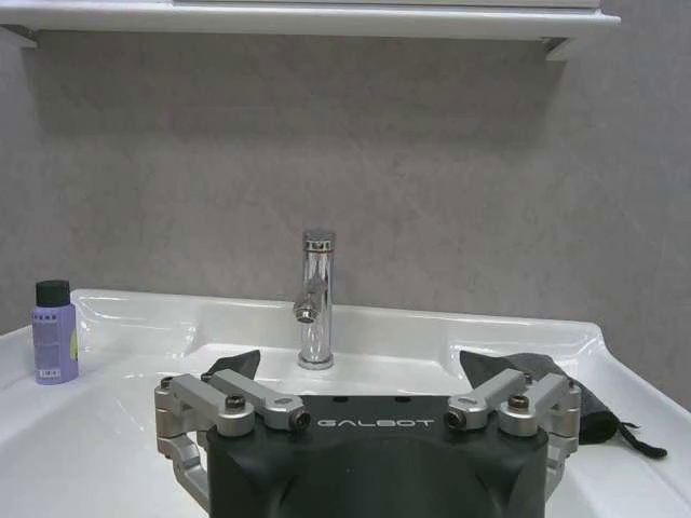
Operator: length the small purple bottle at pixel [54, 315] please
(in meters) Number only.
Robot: 0.118
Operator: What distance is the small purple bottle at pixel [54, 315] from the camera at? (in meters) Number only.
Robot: 0.470
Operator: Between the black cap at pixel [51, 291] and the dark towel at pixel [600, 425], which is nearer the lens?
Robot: dark towel
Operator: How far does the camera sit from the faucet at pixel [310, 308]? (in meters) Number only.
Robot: 0.447
